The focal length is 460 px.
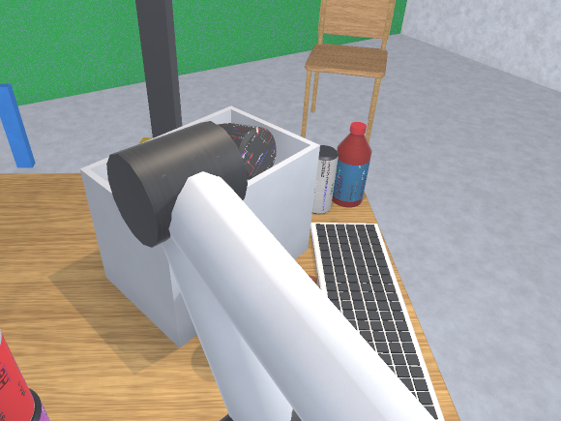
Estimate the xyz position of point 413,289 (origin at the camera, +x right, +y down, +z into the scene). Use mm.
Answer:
(524, 313, 1875)

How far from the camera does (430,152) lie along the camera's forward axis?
275.3 cm

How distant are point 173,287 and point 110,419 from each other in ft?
0.602

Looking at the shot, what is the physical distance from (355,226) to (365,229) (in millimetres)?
20

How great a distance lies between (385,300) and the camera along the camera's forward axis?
2.441 feet

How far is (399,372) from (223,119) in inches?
19.21

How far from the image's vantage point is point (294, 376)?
0.244 m

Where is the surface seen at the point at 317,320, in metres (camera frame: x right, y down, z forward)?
(0.020, 0.060, 0.253)

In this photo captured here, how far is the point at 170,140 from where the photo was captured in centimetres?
31.7

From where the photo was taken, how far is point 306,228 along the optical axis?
31.80 inches

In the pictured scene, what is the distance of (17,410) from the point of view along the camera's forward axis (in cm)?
42.9

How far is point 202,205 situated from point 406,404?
0.161 meters

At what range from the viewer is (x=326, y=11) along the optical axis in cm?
271.7

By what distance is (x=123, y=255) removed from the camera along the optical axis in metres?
0.659

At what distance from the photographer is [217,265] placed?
27.8cm

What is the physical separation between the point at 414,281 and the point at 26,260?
1.517 metres

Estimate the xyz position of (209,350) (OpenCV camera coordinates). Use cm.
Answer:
(-5.5, 10.7, 35.1)
